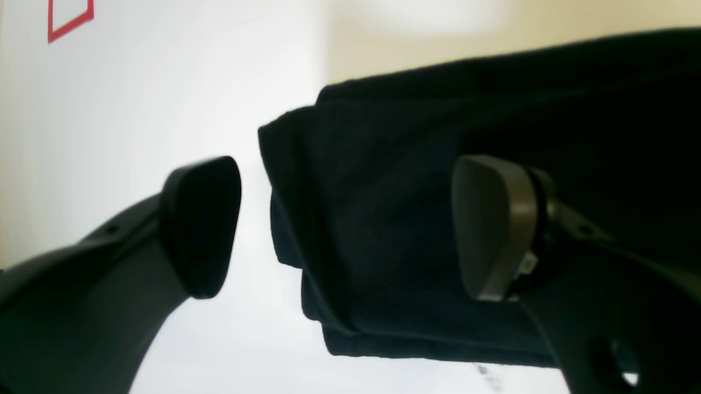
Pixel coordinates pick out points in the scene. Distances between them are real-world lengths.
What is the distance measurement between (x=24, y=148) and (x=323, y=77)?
16.19 inches

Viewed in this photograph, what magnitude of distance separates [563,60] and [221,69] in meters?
0.207

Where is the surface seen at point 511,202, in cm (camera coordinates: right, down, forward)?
(3.3, 0.1, 6.7)

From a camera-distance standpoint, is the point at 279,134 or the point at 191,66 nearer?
the point at 279,134

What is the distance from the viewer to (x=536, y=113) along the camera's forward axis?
104 mm

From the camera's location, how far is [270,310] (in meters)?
0.216

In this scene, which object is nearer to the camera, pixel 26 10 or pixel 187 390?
pixel 187 390

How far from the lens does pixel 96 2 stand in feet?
0.985

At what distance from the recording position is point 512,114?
0.347 feet

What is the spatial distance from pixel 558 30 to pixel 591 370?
129mm

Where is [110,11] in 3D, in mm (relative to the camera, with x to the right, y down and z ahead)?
(-208, -162, 291)

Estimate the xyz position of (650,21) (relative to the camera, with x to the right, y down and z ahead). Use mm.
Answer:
(109, -64, 117)

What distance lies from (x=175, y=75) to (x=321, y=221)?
0.191 metres

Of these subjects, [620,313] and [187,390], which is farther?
[187,390]

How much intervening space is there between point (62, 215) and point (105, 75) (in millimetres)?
165

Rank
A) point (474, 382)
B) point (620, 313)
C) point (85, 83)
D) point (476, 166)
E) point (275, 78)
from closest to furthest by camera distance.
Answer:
point (620, 313)
point (476, 166)
point (474, 382)
point (275, 78)
point (85, 83)

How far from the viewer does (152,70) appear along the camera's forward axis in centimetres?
27.1

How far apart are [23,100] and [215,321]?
0.361 m

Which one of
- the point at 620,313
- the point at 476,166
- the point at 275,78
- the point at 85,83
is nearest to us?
the point at 620,313

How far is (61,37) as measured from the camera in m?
0.329

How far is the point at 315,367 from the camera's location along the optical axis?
7.79 inches

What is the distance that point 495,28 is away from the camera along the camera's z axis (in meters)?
0.145

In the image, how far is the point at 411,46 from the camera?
0.165 m
